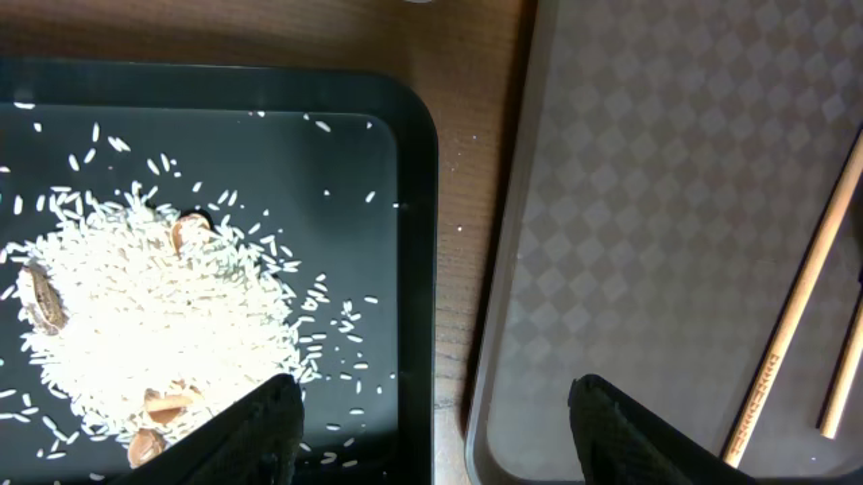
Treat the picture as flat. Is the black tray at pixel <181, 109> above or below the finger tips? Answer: Above.
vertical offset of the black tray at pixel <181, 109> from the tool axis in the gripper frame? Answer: Up 4.4 centimetres.
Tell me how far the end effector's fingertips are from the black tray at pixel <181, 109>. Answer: 15.0 centimetres.
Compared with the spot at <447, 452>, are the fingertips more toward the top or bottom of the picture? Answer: Top.
